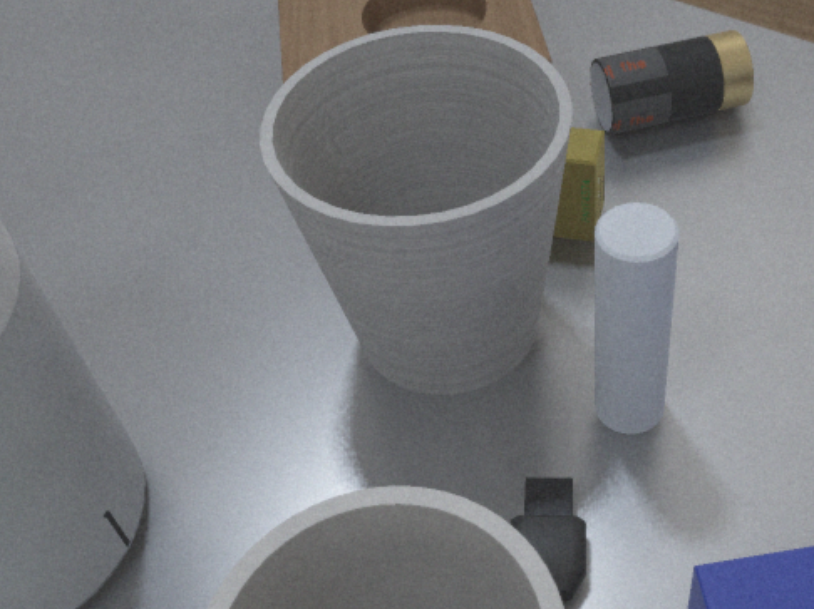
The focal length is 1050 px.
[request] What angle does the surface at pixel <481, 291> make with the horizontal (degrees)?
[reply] roughly 82 deg
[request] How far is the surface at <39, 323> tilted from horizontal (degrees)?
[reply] roughly 90 deg
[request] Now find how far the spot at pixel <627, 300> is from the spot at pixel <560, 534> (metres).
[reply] roughly 0.060 m
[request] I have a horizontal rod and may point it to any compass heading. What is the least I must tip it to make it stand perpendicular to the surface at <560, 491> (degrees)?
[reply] roughly 90 deg
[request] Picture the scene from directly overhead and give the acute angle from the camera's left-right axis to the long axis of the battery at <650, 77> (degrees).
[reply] roughly 11 deg
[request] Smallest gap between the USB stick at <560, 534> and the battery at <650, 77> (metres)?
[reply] roughly 0.134 m
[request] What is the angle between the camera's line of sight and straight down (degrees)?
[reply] roughly 42 deg
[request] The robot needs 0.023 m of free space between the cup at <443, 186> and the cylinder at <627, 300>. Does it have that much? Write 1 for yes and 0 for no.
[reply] 0
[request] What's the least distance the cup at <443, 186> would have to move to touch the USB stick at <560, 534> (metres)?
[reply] roughly 0.035 m
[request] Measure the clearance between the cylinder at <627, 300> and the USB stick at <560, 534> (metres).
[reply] roughly 0.021 m
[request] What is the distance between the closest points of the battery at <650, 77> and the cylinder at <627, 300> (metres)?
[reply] roughly 0.098 m
